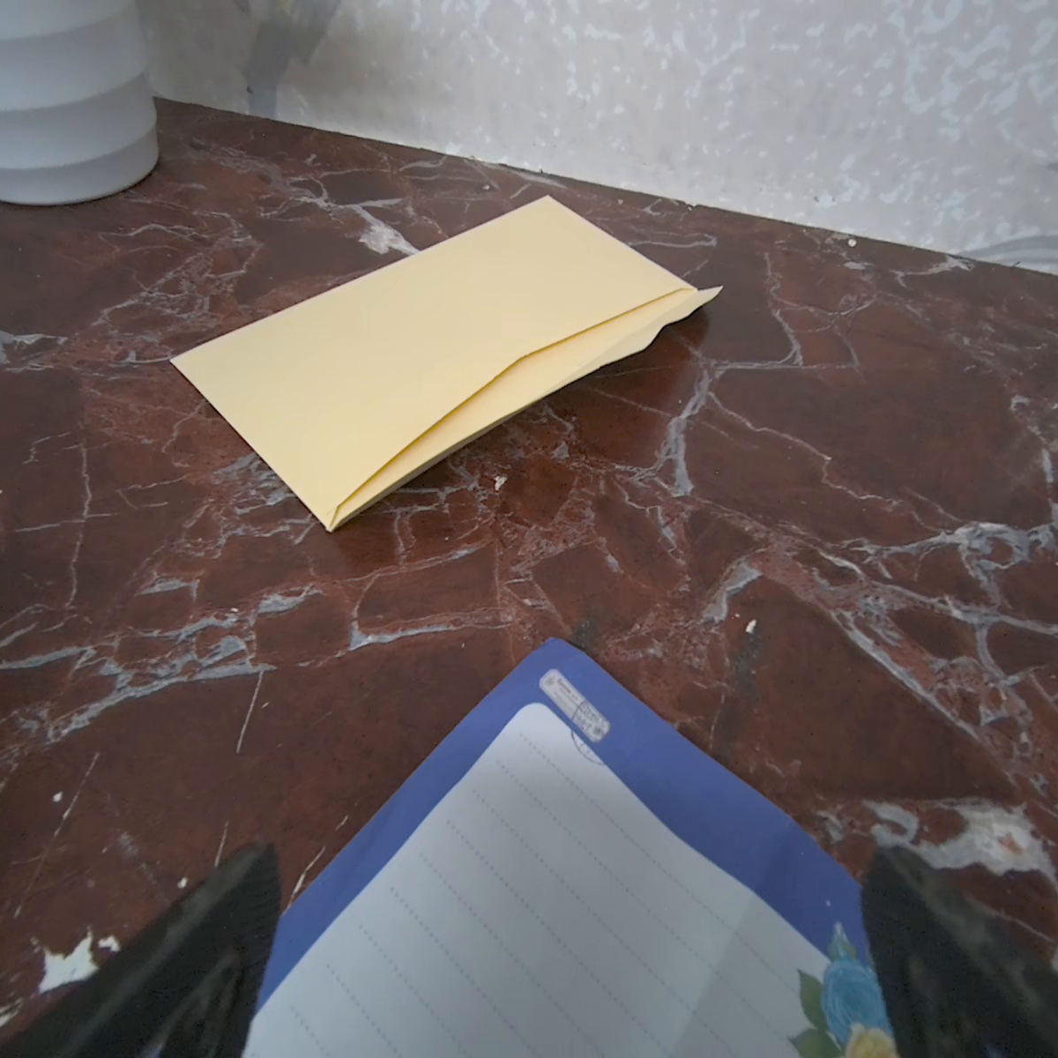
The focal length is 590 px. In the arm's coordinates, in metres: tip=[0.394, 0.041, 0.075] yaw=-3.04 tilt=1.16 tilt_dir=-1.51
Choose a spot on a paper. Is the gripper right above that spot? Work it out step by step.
Paper: at (547, 909)
Where the gripper would land: (544, 936)
Error right in the picture ≈ 0.001 m
Error up in the picture ≈ 0.006 m
Picture right, in the arm's axes = (cos(yaw), sin(yaw)) = (cos(-3.04), sin(-3.04)) = (-0.995, -0.101)
Picture up, in the arm's axes = (-sin(yaw), cos(yaw)) = (0.101, -0.995)
Move = error right × picture right + error up × picture up = 0.001 × (-0.995, -0.101) + 0.006 × (0.101, -0.995) = (0.000, -0.006) m
Target = tip + move = (0.394, 0.041) + (0.000, -0.006) = (0.394, 0.035) m
Distance to move = √(0.000² + (-0.006)²) = 0.006 m
Lined up (within 0.02 m)? 0.006 < 0.02, so yes
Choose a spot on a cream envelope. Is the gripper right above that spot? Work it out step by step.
Cream envelope: at (395, 365)
Where the gripper would land: (544, 936)
Error right in the picture ≈ -0.071 m
Error up in the picture ≈ 0.191 m
Picture right, in the arm's axes = (cos(yaw), sin(yaw)) = (cos(-3.04), sin(-3.04)) = (-0.995, -0.101)
Picture up, in the arm's axes = (-sin(yaw), cos(yaw)) = (0.101, -0.995)
Move = error right × picture right + error up × picture up = -0.071 × (-0.995, -0.101) + 0.191 × (0.101, -0.995) = (0.090, -0.183) m
Target = tip + move = (0.394, 0.041) + (0.090, -0.183) = (0.484, -0.142) m
Distance to move = √(0.090² + (-0.183)²) = 0.204 m
Lined up (within 0.02 m)? 0.204 ≥ 0.02, so no
